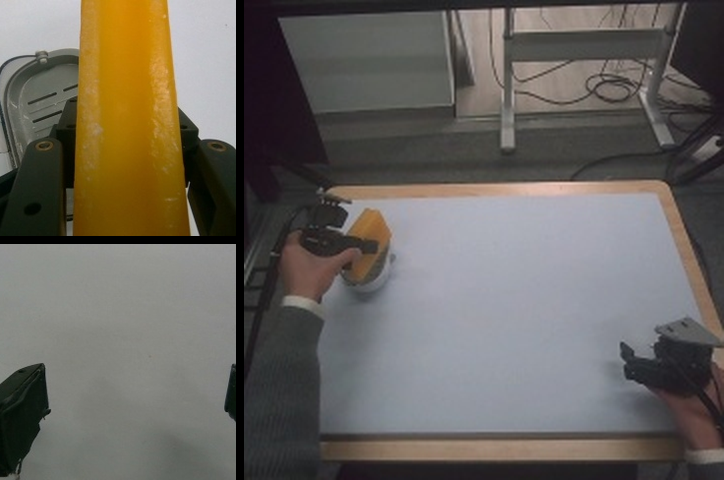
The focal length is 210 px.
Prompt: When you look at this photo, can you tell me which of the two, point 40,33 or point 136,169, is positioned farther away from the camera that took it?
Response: Point 40,33 is more distant.

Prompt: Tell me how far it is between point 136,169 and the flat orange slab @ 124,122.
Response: Looks like 0.6 in.

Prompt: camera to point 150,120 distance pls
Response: I'd say 3.0 in.

